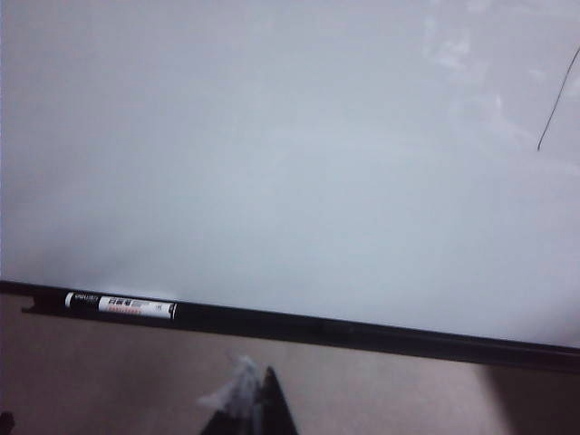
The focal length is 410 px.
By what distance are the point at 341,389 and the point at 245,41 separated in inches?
45.28

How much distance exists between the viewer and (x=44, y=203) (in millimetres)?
418

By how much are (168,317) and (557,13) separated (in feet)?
1.506

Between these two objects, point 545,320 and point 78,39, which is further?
point 545,320

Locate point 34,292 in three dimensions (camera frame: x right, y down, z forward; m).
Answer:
(-0.295, 0.083, 0.464)

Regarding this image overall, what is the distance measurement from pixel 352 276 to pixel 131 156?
251 millimetres

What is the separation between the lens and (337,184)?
392 mm

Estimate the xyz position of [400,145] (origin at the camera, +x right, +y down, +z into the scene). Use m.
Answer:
(0.093, -0.066, 0.372)

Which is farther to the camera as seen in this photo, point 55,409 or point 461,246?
point 55,409

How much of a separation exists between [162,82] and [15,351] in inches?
49.15

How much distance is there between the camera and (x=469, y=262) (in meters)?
0.422

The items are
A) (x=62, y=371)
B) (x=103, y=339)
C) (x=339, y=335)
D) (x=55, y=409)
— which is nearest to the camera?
(x=339, y=335)

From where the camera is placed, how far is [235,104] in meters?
0.368

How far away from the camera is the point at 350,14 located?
336 millimetres

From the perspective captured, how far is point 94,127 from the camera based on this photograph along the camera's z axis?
15.07 inches

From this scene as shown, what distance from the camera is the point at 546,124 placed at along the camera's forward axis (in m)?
0.353

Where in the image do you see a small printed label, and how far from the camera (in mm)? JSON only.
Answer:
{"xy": [122, 307], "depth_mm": 457}

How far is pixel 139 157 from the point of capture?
393 mm
